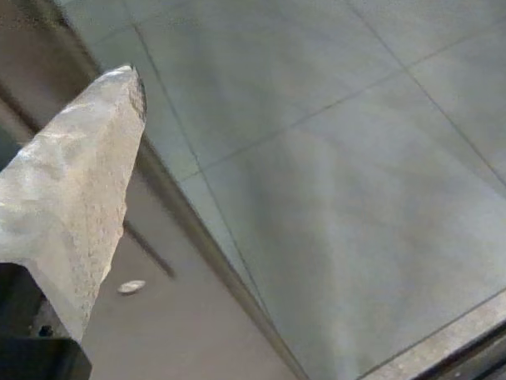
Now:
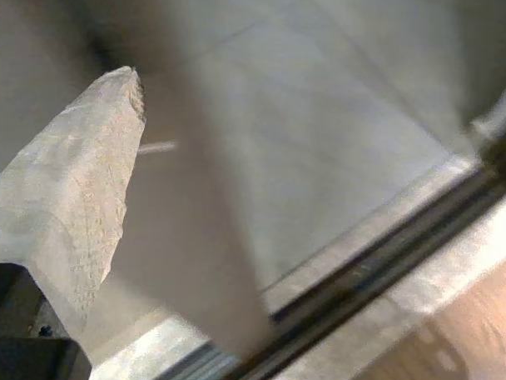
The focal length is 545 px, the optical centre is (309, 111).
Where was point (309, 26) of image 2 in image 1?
[404, 100]
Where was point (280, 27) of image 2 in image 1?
[373, 101]
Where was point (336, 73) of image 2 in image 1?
[432, 151]
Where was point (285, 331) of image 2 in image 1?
out of view
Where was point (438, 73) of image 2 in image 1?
out of view
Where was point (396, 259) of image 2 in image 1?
[495, 370]
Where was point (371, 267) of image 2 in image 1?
[465, 376]
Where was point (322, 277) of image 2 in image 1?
out of view
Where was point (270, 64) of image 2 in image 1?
[362, 139]
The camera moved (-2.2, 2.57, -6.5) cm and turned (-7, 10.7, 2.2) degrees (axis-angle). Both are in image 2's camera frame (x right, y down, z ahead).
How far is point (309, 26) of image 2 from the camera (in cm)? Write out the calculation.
Same point in image 1: (404, 100)
Lens distortion: small
Without the rotation = (404, 100) rotated by (7, -10.7, -2.2) degrees = (300, 32)
Disparity in x = 300 - 309 = -9 px, too small to triangulate
Depth: about 154.4 cm
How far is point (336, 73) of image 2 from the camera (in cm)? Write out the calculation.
Same point in image 1: (432, 151)
Lens distortion: small
Without the rotation = (432, 151) rotated by (7, -10.7, -2.2) degrees = (328, 81)
Disparity in x = 328 - 336 = -8 px, too small to triangulate
Depth: about 148.2 cm
